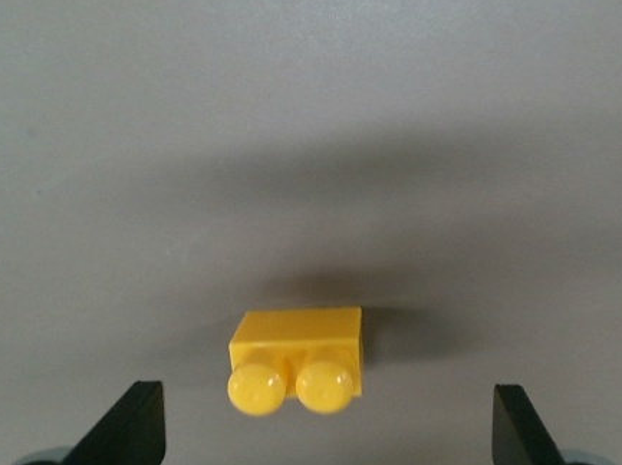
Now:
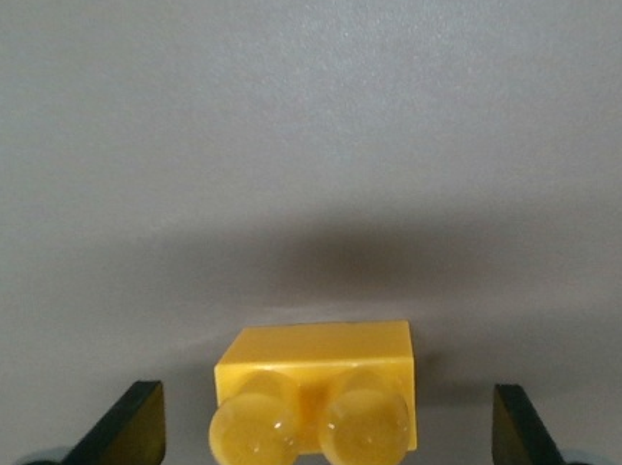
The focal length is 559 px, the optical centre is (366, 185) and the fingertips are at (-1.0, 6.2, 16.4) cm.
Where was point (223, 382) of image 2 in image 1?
[234, 353]
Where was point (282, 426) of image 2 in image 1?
[273, 383]
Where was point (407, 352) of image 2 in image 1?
[356, 334]
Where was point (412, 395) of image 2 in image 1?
[358, 362]
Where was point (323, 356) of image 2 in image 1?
[301, 336]
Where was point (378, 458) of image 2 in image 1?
[332, 401]
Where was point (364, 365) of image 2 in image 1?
[327, 343]
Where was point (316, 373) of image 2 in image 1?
[296, 348]
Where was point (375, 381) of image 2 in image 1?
[334, 354]
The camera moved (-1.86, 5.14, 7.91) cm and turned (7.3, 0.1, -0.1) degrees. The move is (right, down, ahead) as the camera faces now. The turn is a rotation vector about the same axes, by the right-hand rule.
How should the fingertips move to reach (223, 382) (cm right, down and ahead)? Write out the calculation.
Same point in image 1: (234, 353)
Lens distortion: small
Without the rotation = (234, 353) rotated by (-7.3, -0.1, 0.1) degrees = (226, 434)
Shift in y = 434 - 382 = 52 px
Pixels from centre = 434 - 185 = 249 px
Depth = (focal length * move down - pixels from centre * move ahead) / shift = (559 * 5.14 - 249 * 7.91) / 52 = (2873.26 - 1969.59) / 52 = 903.67 / 52 = 17.4 cm
Right of the camera = (x - centre x) * depth / focal length = (223 - 366) * 17.4 / 559 = -4.5 cm
Down from the camera = (y - centre y) * depth / focal length = (382 - 185) * 17.4 / 559 = 6.1 cm
From the fingertips = (right, down, depth) - fingertips = (-4.5, 6.1, 17.4) - (-1.0, 6.2, 16.4) = (-3.5, -0.1, 1.0) cm
If I closed now, would that point be between the fingertips? maybe
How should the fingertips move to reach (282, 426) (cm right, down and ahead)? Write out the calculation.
Same point in image 1: (273, 383)
Lens distortion: small
Without the rotation = (273, 383) rotated by (-7.3, -0.1, 0.1) degrees = (266, 467)
Shift in y = 467 - 426 = 41 px
Pixels from centre = 467 - 185 = 282 px
Depth = (focal length * move down - pixels from centre * move ahead) / shift = (559 * 5.14 - 282 * 7.91) / 41 = (2873.26 - 2230.62) / 41 = 642.64 / 41 = 15.7 cm
Right of the camera = (x - centre x) * depth / focal length = (282 - 366) * 15.7 / 559 = -2.4 cm
Down from the camera = (y - centre y) * depth / focal length = (426 - 185) * 15.7 / 559 = 6.8 cm
From the fingertips = (right, down, depth) - fingertips = (-2.4, 6.8, 15.7) - (-1.0, 6.2, 16.4) = (-1.4, 0.6, -0.7) cm
If I closed now, would that point be between the fingertips? yes
